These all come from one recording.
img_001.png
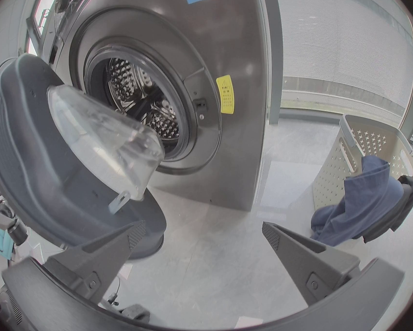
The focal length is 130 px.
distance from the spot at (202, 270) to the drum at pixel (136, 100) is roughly 793mm
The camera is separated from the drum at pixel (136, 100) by 516mm.
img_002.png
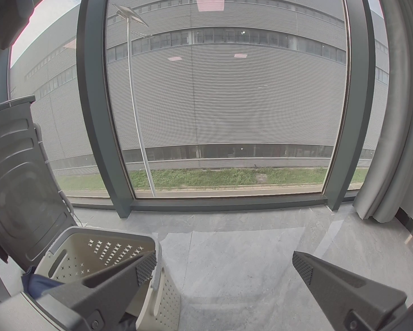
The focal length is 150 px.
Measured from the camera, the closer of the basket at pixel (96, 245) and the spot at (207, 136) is the basket at pixel (96, 245).
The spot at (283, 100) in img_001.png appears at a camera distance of 793mm.
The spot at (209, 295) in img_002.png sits 453mm from the camera.
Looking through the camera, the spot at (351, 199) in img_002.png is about 830mm away.
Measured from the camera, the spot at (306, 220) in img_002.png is 759mm away.
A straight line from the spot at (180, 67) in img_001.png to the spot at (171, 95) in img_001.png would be 51mm long.
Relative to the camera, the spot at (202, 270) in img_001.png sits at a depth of 404mm.
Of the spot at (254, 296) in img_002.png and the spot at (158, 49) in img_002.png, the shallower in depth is the spot at (254, 296) in img_002.png.
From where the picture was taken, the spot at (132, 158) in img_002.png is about 908mm away.
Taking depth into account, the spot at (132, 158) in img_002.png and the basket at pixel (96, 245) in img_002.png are 608mm apart.
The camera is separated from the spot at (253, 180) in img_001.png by 303mm.
